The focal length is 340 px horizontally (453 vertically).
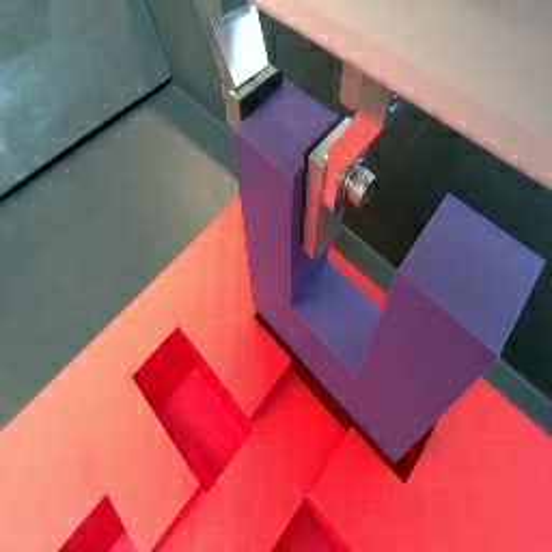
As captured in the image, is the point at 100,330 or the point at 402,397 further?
the point at 100,330

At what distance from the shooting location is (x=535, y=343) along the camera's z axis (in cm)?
22.3

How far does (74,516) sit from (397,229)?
25.0 centimetres

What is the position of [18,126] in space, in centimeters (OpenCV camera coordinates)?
(-25.6, -11.4, 33.9)

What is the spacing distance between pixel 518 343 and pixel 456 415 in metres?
0.096

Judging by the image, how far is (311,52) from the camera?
0.868ft

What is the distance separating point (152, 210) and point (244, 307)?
0.161 metres

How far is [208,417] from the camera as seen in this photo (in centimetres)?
22.2

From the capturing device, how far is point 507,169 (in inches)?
7.92

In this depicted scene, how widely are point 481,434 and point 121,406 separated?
0.619ft

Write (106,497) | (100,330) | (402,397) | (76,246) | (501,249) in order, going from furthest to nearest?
1. (76,246)
2. (100,330)
3. (106,497)
4. (402,397)
5. (501,249)

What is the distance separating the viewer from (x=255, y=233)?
0.158 meters

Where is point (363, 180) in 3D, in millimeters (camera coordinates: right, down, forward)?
(31, -24, 111)

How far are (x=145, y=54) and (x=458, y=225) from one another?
403 mm

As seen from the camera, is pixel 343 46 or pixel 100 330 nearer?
pixel 343 46

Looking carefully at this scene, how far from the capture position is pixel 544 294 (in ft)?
0.690

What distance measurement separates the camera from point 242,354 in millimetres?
193

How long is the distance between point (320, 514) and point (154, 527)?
0.079 metres

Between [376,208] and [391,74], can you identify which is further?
[376,208]

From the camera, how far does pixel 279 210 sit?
0.132m

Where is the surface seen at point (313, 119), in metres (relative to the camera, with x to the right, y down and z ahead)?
(0.017, -0.045, 0.128)

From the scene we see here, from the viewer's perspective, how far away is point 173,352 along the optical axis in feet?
0.691

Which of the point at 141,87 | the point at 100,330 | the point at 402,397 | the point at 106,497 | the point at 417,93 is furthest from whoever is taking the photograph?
the point at 141,87
